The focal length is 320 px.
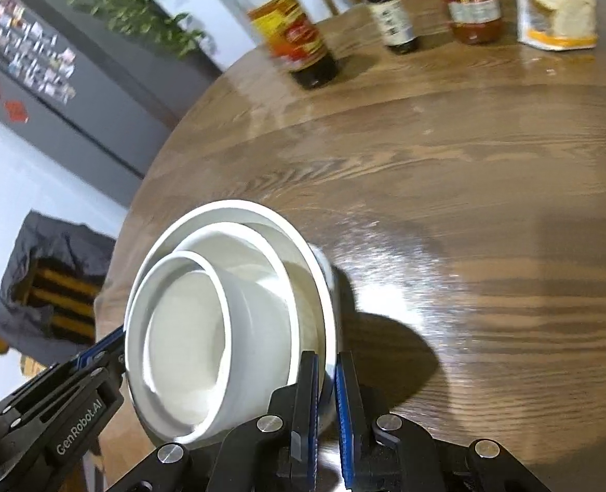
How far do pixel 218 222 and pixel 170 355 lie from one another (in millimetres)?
76

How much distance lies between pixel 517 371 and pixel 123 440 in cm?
40.4

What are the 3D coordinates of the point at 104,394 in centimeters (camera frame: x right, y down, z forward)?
(-8.6, 6.0, 10.7)

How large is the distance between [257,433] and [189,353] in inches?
4.04

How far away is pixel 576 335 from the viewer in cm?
14.0

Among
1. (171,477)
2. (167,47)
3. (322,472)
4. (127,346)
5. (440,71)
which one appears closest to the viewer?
(171,477)

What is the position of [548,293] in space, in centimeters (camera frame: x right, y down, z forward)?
(15.9, 2.7, 16.2)

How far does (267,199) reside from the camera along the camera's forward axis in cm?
32.8

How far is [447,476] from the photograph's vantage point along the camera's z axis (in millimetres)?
58

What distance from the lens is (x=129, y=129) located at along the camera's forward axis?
1.16 metres

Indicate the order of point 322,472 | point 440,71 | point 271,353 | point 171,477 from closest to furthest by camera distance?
point 171,477 < point 271,353 < point 322,472 < point 440,71

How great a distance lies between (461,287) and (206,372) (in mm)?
169

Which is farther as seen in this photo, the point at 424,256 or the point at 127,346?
the point at 424,256

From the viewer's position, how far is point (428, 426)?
0.537ft

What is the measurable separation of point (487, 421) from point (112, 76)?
1.33 meters

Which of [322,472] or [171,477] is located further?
[322,472]

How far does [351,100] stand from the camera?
34.2 centimetres

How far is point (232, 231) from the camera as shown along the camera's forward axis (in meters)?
0.15

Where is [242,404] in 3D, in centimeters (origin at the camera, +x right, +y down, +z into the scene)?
(-2.3, 5.8, 10.8)

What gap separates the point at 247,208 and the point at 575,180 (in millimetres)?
241

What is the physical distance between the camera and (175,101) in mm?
1175

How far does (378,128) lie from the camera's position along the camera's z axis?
300 mm

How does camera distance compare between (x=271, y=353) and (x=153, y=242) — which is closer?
(x=271, y=353)
